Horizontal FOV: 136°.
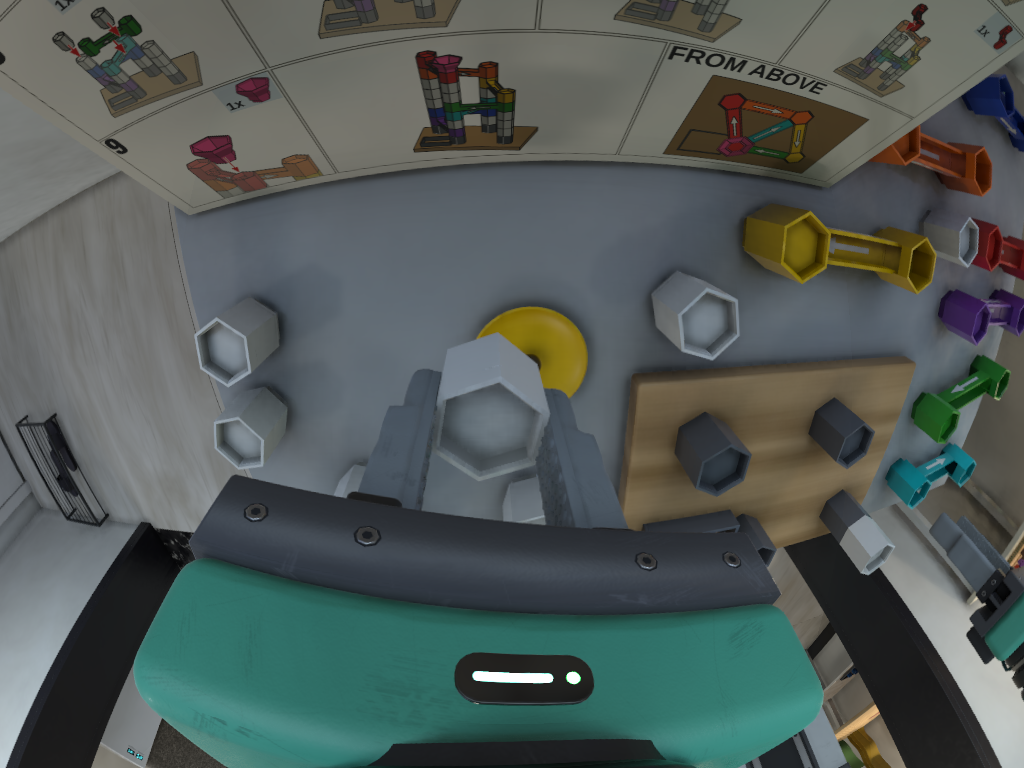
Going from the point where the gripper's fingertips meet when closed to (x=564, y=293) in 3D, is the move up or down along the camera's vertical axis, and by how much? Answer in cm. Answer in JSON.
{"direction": "up", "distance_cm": 6.1}

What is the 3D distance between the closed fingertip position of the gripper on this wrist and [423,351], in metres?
0.11

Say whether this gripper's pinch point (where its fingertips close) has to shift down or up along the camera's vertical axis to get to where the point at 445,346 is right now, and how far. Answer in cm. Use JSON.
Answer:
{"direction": "up", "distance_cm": 3.0}

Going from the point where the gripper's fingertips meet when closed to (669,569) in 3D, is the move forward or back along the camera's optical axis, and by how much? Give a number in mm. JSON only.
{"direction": "back", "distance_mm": 92}

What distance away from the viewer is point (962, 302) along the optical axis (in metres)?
0.24

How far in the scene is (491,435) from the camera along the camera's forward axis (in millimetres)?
155

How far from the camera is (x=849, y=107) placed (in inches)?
5.29

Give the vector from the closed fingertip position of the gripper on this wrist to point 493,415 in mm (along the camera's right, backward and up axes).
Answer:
(3, 13, -4)

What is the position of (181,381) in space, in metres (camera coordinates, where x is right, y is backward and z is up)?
(-0.974, -1.018, 0.007)

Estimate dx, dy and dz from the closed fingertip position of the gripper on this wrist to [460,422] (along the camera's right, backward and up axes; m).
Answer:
(-0.009, 0.013, -0.007)

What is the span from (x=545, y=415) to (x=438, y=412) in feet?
0.12

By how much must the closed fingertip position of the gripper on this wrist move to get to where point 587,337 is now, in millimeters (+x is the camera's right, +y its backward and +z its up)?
(56, -102, 36)

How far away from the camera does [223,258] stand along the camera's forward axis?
0.23 m

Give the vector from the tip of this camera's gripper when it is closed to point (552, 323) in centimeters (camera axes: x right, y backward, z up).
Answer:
(3.3, -9.0, 4.3)

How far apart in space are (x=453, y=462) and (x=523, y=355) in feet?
0.17

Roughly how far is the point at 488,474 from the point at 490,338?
0.171 feet

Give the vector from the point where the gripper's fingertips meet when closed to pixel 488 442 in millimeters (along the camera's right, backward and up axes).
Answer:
(1, 8, -14)

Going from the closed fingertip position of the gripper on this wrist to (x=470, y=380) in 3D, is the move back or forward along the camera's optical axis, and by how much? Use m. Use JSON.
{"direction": "back", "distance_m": 0.025}

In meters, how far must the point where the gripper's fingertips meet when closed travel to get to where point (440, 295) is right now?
0.11

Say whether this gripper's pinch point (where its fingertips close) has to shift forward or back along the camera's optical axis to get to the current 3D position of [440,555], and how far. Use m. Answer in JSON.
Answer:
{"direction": "back", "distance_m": 0.097}
